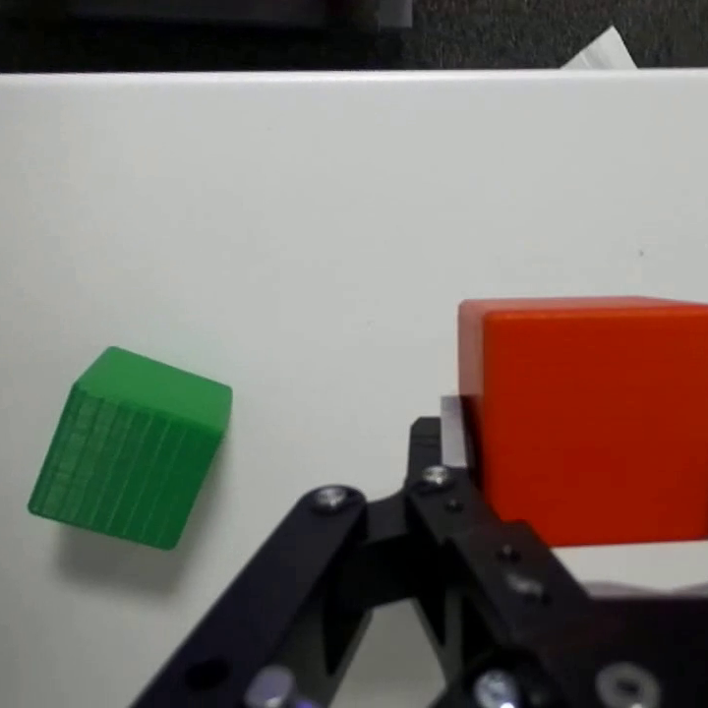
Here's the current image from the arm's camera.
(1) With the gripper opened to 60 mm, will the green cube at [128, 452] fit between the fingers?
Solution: Yep.
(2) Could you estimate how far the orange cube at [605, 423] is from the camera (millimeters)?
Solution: 141 mm.
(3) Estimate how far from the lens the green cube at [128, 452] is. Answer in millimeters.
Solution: 222 mm.
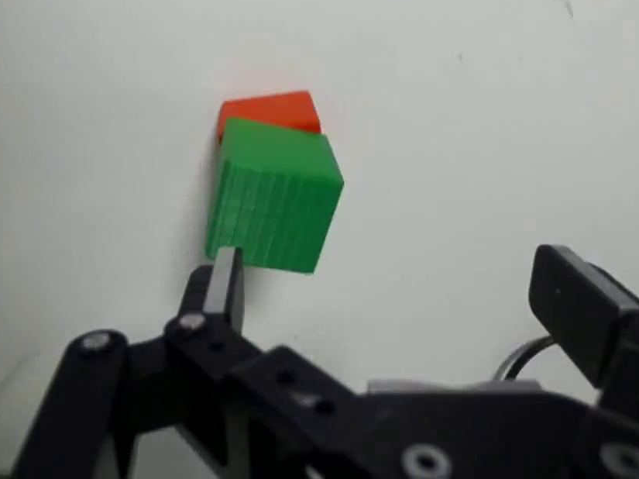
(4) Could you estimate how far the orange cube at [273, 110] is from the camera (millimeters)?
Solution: 273 mm.
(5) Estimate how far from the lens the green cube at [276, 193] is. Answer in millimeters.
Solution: 213 mm.
